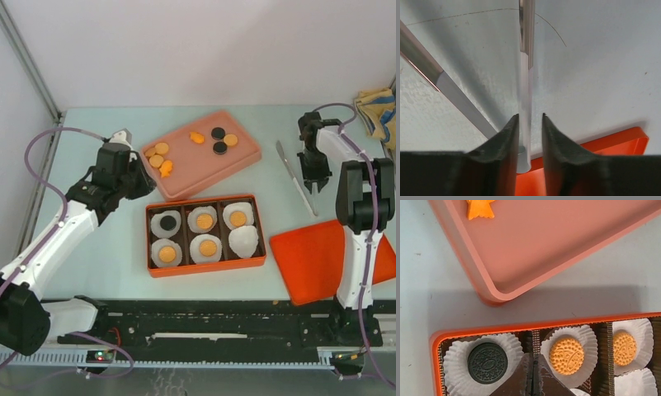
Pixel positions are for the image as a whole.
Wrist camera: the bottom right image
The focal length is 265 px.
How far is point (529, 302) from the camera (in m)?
0.34
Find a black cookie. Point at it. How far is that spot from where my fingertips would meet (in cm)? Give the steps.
Where the fingertips would meet: pixel (533, 359), depth ≈ 14.9 cm
Black cookie: pixel (486, 362), depth ≈ 29.6 cm
Ahead = object depth − fingertip depth = 29.6 − 14.9 = 14.7 cm
Right of the fingertips ≈ -5.4 cm
Down from the fingertips ≈ 2.1 cm
Straight-line distance = √(ahead² + right² + down²) = √(14.7² + (-5.4)² + 2.1²) = 15.8 cm
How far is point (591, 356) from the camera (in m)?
0.36
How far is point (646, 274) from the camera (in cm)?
41.9
